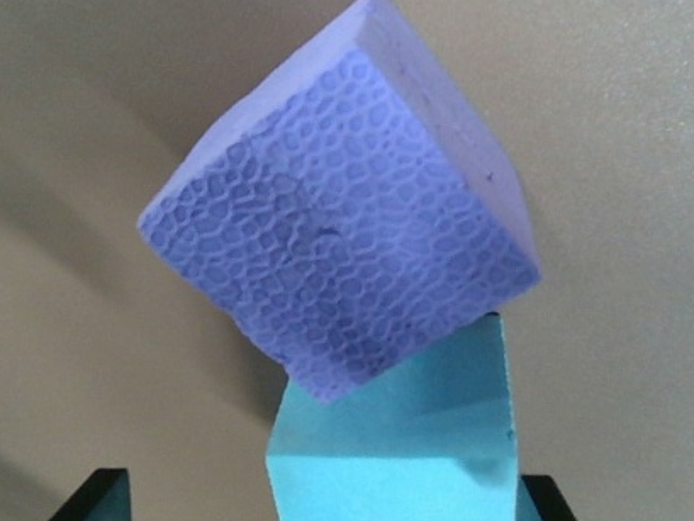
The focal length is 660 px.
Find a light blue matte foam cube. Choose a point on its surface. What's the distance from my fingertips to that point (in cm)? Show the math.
Where the fingertips would meet: at (325, 507), depth ~ 16.4 cm
Light blue matte foam cube: at (392, 479), depth ~ 15.9 cm
Ahead = object depth - fingertip depth = 15.9 - 16.4 = -0.5 cm
Right of the fingertips ~ 1.7 cm
Down from the fingertips ~ -0.9 cm
Distance = sqrt(ahead**2 + right**2 + down**2) = sqrt((-0.5)**2 + 1.7**2 + (-0.9)**2) = 2.0 cm
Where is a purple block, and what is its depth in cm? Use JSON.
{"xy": [345, 212], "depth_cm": 12.1}
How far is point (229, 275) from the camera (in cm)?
13.1
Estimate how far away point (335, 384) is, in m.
0.14
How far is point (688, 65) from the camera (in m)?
0.16
